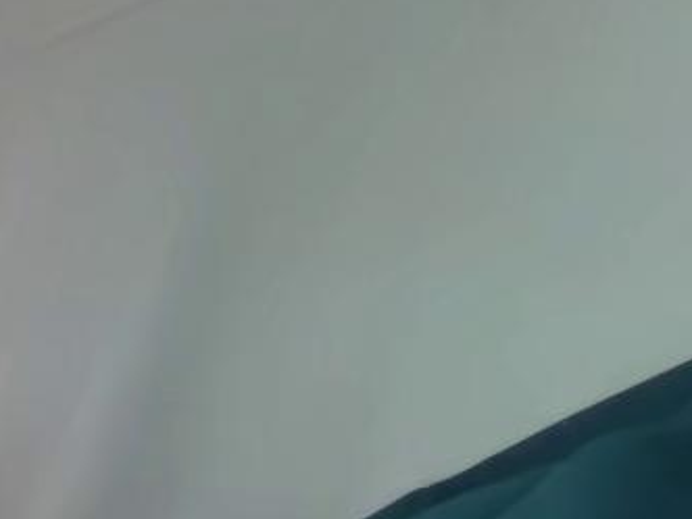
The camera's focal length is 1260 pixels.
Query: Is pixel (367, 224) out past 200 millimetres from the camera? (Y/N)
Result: Y.
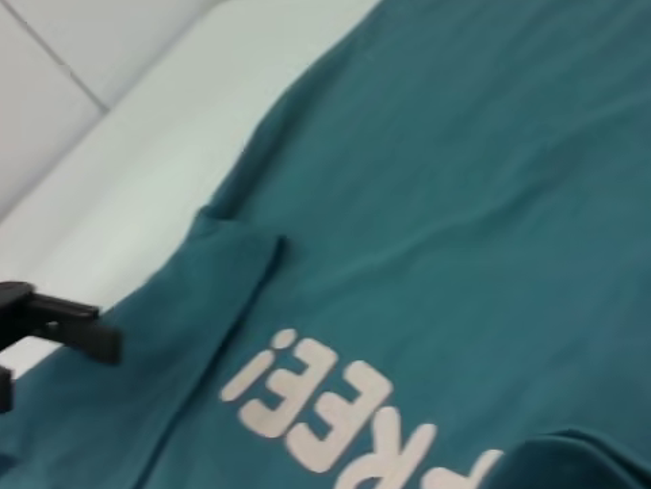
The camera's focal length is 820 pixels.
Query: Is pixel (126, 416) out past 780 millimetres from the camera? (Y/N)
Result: N.
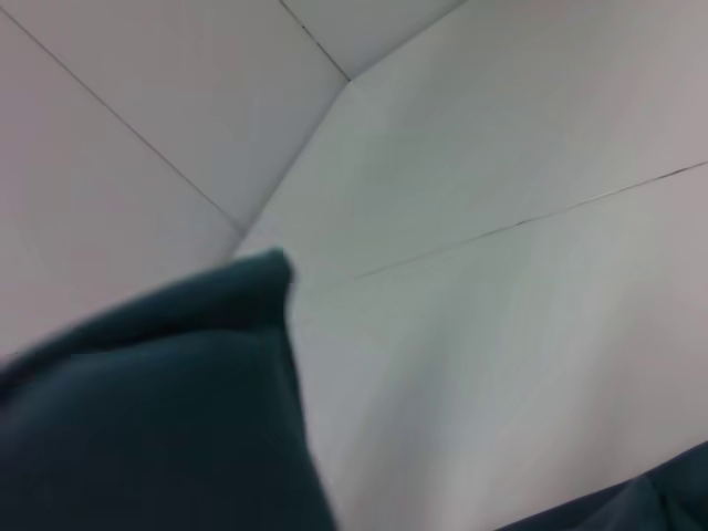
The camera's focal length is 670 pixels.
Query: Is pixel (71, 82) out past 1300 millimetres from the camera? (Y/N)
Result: N.
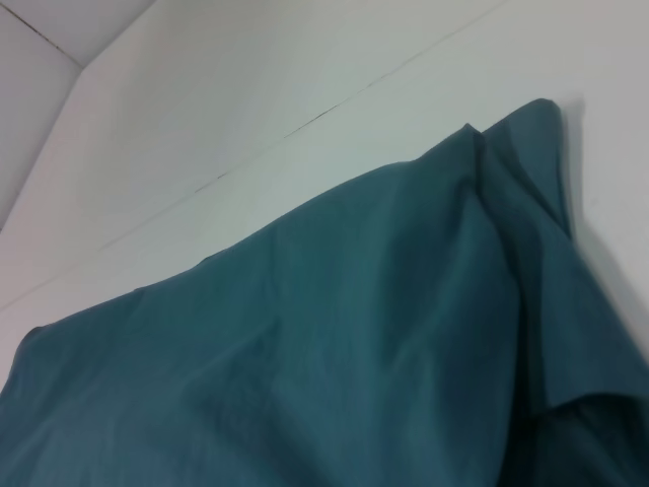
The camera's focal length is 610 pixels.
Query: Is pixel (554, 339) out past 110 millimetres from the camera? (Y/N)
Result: Y.
